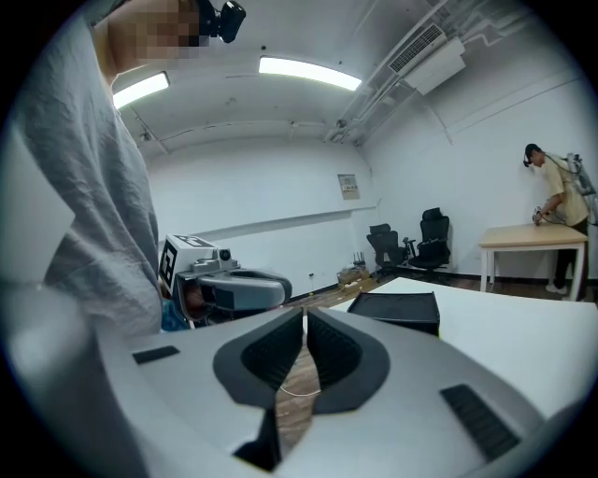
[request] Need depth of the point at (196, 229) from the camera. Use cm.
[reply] 190.3 cm
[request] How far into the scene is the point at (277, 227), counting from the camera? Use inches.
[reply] 91.2 in
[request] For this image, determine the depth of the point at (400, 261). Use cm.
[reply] 200.5 cm
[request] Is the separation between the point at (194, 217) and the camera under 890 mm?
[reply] no
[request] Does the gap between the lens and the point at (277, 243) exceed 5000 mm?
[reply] no
